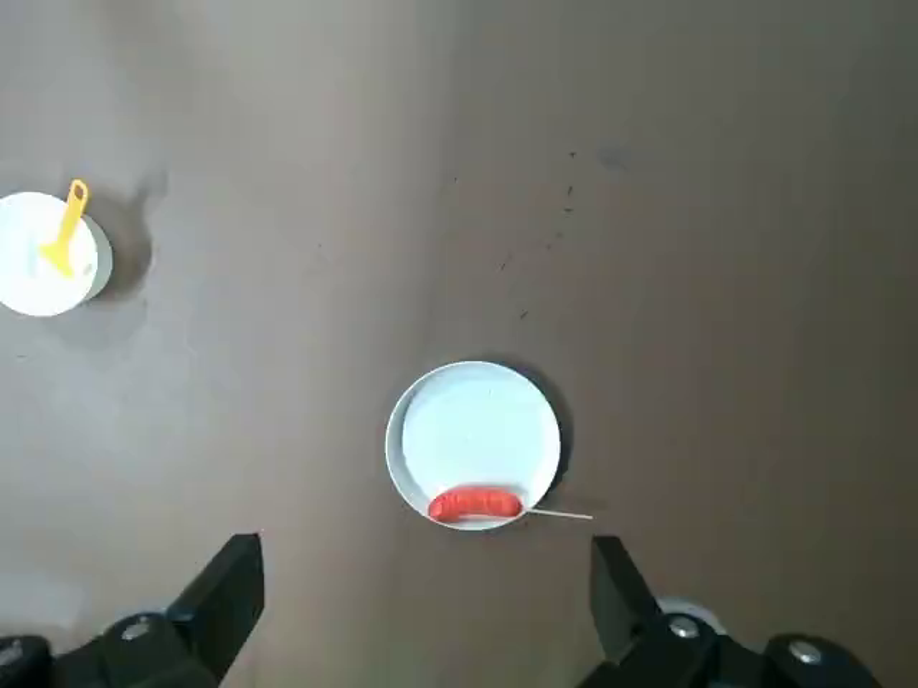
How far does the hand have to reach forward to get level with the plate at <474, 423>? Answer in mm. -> about 434 millimeters
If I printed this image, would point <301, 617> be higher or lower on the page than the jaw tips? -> lower
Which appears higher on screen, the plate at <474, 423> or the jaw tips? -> the plate at <474, 423>
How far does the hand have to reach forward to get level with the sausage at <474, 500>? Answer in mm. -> about 411 millimeters
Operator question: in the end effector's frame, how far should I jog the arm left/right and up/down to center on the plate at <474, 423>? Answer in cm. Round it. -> 2 centimeters right / 8 centimeters down
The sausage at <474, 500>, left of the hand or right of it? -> right
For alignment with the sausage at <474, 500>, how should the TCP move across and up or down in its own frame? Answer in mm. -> 21 millimeters right / 156 millimeters down
